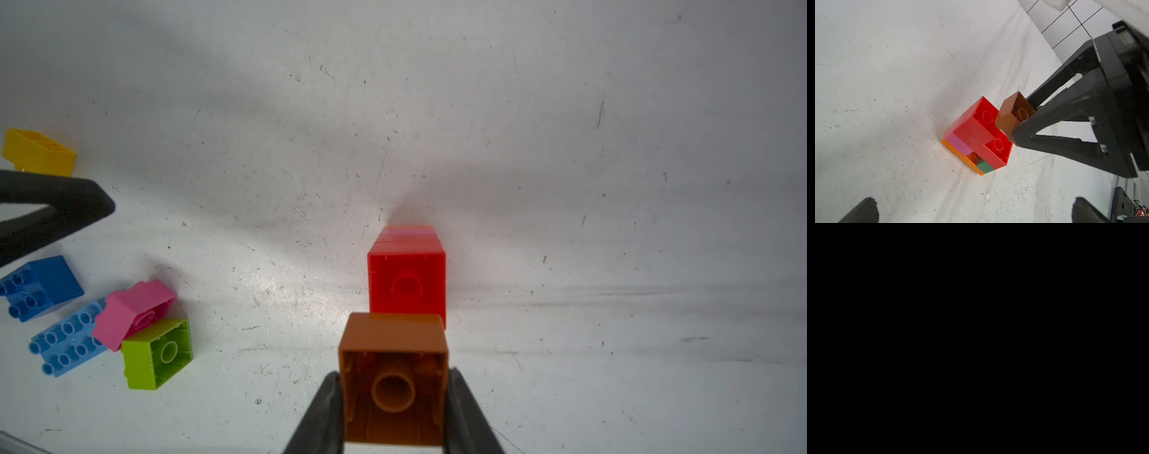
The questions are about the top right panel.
how far r the fingers from the red brick @ column 982, row 130
In inches, please.
3.7 in
